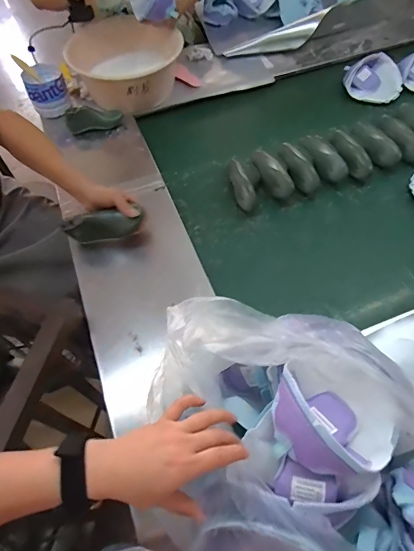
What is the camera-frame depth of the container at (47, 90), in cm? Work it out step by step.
Opposite edges: (36, 64), (58, 117)
Real span across the view ~ 15.7 cm
Apparent span = sqrt((58 - 36)**2 + (117 - 64)**2) = 57 px
Focal length ~ 370 px
Distance from the camera = focal length * real span / apparent span = 370 * 15.7 / 57 = 101.9 cm
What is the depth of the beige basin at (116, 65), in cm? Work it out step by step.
Opposite edges: (63, 51), (182, 51)
Real span across the view ~ 32.9 cm
Apparent span = 182 - 63 = 119 px
Distance from the camera = focal length * real span / apparent span = 370 * 32.9 / 119 = 102.3 cm
